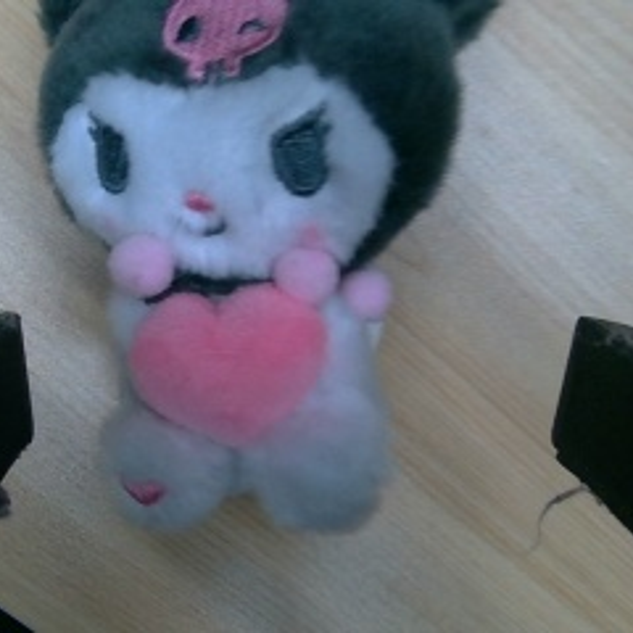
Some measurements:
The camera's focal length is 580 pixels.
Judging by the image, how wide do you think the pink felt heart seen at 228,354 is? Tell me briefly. Just about 2.8 centimeters.
